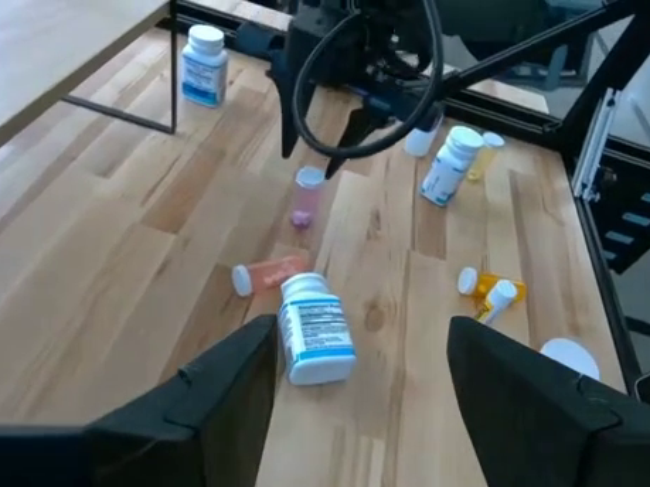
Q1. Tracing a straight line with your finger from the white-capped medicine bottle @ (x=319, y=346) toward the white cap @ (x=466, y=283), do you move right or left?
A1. Right.

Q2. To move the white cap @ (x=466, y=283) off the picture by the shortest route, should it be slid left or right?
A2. Right.

